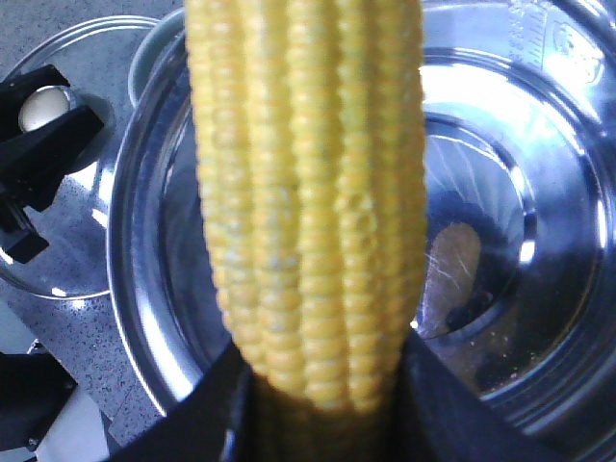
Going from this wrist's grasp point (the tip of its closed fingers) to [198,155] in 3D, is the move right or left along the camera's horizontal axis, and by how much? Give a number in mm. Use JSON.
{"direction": "left", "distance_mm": 21}

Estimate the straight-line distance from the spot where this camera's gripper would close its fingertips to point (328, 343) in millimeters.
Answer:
44

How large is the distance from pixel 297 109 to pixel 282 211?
0.016 meters

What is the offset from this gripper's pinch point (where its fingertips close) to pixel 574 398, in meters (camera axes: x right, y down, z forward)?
(0.079, 0.022, 0.027)

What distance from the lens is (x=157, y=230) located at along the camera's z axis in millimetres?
223

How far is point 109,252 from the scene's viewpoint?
0.713 ft

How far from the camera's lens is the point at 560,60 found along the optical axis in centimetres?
20.1

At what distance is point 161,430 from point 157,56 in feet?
0.763

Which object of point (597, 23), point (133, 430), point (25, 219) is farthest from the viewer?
point (133, 430)

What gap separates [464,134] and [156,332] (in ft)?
0.616

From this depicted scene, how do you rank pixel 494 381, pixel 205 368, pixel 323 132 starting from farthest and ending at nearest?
pixel 494 381 → pixel 205 368 → pixel 323 132

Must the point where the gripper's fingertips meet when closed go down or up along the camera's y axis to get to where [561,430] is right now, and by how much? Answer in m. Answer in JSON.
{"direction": "down", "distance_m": 0.031}

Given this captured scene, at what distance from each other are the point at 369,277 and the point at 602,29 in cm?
15.3

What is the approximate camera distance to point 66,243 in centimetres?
41.6

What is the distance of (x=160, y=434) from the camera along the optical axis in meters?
0.067

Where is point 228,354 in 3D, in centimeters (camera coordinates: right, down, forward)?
(-1.6, 2.6, 9.1)

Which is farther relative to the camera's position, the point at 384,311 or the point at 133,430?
the point at 133,430

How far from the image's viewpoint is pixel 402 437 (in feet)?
0.216

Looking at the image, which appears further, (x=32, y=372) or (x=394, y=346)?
(x=32, y=372)

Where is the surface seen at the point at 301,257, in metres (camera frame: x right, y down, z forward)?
(-0.002, 0.006, 0.073)

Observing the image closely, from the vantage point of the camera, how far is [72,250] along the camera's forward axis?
411 mm

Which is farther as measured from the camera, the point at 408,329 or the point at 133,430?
the point at 133,430

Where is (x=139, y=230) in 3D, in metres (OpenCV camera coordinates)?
(-0.080, 0.004, 0.220)

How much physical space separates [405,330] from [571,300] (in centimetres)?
16.8

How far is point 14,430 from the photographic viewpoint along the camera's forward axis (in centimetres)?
47.2

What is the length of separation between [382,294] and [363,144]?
2.4 centimetres

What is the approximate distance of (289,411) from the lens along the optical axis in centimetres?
7.8
